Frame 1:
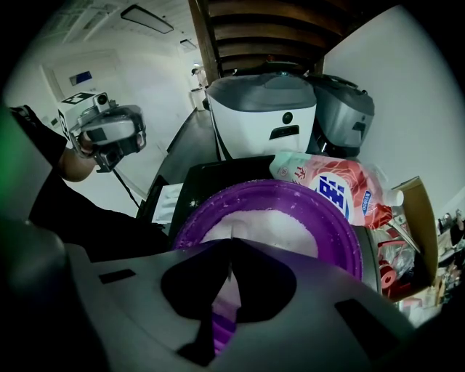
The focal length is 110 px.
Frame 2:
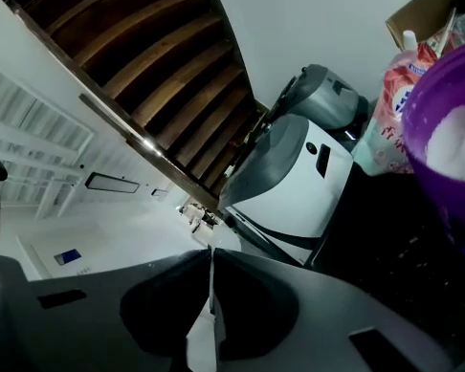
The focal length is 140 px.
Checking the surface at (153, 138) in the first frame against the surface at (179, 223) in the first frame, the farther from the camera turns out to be the surface at (153, 138) in the first frame.
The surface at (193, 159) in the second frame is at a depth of 146 cm.
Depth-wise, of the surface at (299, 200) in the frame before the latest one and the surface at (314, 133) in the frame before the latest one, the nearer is the surface at (299, 200) in the frame before the latest one.
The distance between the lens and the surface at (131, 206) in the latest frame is 287 cm.
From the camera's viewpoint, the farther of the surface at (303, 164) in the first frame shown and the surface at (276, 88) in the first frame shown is the surface at (276, 88) in the first frame shown.
